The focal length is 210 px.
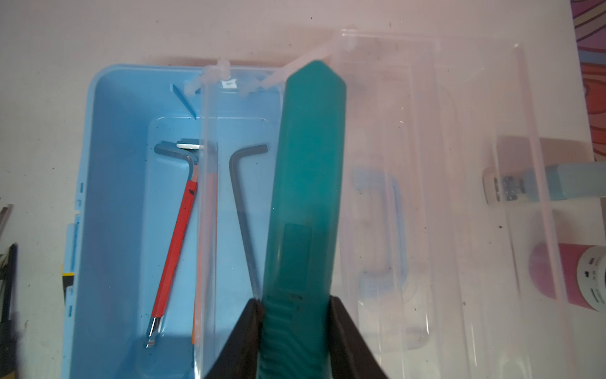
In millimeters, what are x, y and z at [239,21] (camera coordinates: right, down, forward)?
(-64, -196, 265)

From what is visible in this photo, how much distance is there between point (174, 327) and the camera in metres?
0.212

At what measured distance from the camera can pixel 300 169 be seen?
3.26 inches

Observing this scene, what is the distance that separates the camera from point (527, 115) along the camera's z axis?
0.926 ft

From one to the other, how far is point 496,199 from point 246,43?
0.357 metres

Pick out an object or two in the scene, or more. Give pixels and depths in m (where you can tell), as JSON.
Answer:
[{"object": "light-blue box", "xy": [114, 196], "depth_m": 0.183}, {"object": "blue handle", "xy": [384, 229], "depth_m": 0.245}, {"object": "teal utility knife", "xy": [308, 180], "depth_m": 0.083}, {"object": "dark hex key", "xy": [240, 202], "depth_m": 0.233}, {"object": "red hex key", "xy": [177, 236], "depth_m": 0.217}, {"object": "orange hex key", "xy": [205, 245]}]

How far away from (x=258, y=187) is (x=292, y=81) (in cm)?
16.1

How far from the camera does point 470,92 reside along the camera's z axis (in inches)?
11.02

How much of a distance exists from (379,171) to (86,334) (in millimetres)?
297

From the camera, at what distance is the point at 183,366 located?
0.208m

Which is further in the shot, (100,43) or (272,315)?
(100,43)

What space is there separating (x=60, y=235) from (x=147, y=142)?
0.403 feet

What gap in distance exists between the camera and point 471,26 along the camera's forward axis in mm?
294

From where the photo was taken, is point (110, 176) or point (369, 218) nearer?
point (110, 176)

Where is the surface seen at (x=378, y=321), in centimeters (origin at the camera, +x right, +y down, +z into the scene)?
(9.6, 13.5, 23.2)

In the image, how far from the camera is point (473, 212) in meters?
0.258

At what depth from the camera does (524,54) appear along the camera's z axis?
0.295 meters

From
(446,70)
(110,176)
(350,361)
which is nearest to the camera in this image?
(350,361)
